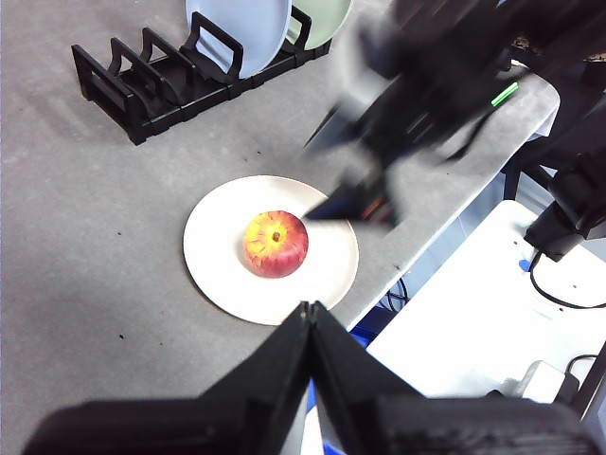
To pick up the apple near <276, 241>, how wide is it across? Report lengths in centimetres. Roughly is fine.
7 centimetres.
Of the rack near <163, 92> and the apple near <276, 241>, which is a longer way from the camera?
The rack.
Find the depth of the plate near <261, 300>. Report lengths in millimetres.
462 millimetres.
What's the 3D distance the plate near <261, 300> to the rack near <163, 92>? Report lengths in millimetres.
308 millimetres.
